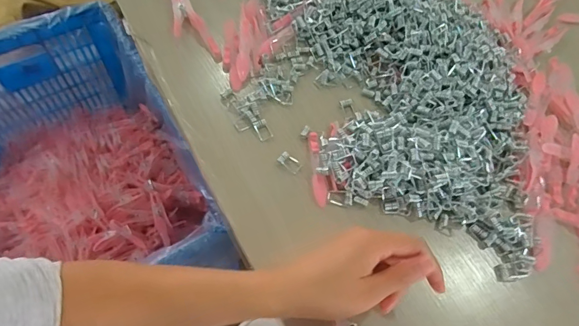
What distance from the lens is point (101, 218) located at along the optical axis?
791 millimetres

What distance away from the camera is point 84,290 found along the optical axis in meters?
0.310

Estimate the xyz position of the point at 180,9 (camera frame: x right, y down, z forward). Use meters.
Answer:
(-0.131, -0.184, 0.482)

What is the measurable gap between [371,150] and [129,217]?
0.585 m

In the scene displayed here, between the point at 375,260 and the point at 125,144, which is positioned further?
the point at 125,144

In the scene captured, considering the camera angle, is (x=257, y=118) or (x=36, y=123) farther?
(x=36, y=123)

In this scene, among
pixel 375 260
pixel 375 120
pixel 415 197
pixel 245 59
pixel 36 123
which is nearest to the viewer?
pixel 375 260

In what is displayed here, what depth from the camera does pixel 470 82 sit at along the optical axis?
0.428 metres

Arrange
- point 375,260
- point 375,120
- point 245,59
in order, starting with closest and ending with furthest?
point 375,260, point 375,120, point 245,59

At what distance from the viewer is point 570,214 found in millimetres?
385

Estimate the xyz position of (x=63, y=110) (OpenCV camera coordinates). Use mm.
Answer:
(-659, -154, 1175)

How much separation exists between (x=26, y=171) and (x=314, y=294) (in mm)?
916

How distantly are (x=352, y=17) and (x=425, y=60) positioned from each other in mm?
101

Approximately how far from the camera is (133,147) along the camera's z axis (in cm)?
95.0

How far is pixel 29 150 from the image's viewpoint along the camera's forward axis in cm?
107.6

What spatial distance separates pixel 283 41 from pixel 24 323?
14.40 inches

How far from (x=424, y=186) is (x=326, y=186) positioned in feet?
0.297

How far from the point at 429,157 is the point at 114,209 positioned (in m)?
0.648

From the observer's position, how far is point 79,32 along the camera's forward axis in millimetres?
1003

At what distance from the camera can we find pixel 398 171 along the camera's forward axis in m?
0.372

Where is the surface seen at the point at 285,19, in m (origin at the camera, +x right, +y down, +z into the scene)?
(-0.005, -0.172, 0.482)

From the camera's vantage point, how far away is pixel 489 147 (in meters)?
0.408

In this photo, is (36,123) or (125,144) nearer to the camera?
(125,144)
